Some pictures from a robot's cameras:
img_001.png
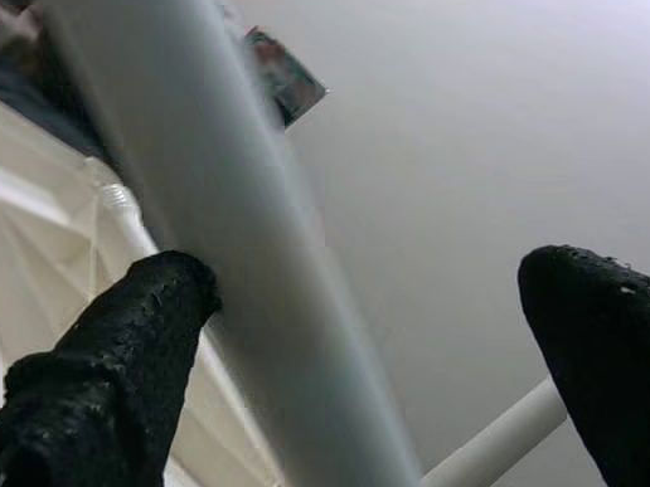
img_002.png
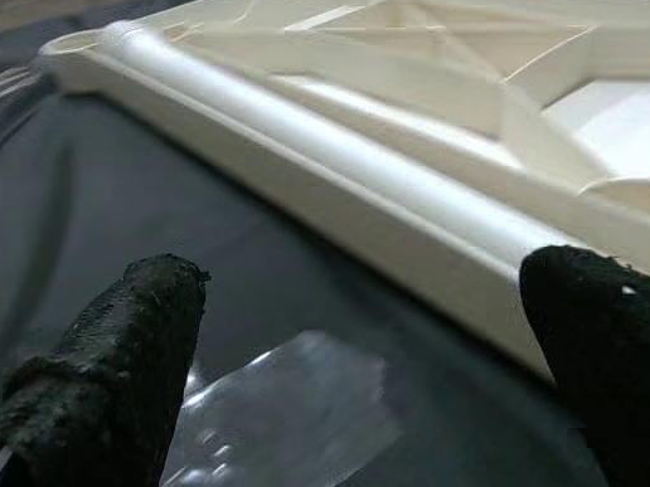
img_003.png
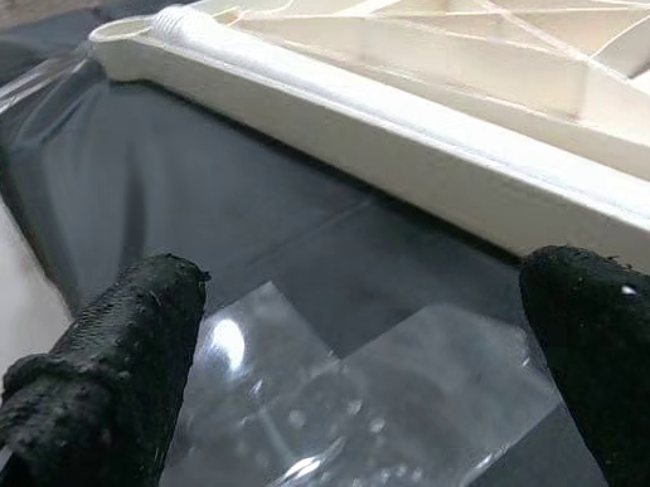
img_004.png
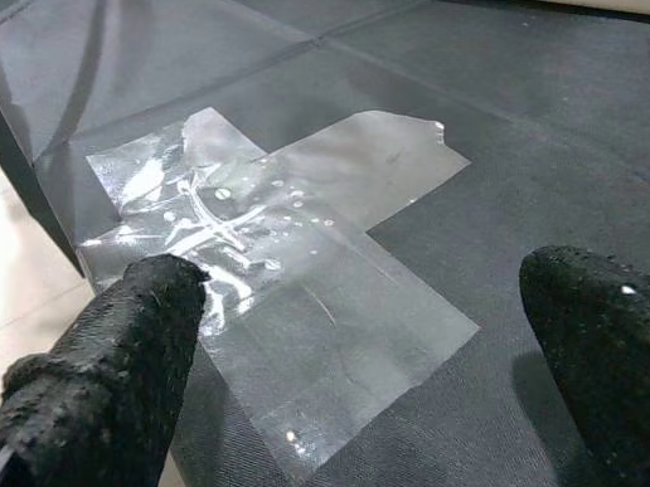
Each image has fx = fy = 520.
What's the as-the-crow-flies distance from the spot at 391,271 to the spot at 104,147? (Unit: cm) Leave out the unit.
13.2
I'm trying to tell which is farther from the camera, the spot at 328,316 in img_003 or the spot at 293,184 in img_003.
spot at 293,184 in img_003
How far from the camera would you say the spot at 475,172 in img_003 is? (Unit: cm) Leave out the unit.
19.8
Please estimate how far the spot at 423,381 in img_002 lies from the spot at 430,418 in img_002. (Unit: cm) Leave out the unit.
1.3
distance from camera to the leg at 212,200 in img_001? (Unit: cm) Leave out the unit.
9.0
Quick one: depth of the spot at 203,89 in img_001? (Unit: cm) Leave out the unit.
8.3
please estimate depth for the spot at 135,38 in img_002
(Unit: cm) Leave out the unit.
36.5
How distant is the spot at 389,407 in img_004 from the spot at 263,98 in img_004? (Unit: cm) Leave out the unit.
14.7
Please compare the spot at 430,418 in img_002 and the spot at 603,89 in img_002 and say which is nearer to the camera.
spot at 430,418 in img_002
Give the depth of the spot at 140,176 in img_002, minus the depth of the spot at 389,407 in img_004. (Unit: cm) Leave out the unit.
19.4
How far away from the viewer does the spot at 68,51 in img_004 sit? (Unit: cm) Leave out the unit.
28.1
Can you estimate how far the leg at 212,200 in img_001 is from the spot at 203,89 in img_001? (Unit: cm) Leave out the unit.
1.9
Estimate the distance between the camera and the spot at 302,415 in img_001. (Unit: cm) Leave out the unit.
10.5
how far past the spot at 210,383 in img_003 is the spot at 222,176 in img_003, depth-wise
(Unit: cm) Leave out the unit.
10.1
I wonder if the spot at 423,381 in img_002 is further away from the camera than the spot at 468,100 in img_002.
No
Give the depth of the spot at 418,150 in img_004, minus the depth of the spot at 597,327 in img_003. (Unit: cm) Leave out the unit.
9.7
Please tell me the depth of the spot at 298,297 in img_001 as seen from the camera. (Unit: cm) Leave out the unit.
9.7
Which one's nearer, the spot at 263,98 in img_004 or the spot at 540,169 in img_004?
spot at 540,169 in img_004
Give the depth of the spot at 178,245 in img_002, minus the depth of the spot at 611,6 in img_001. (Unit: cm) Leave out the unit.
-62.6
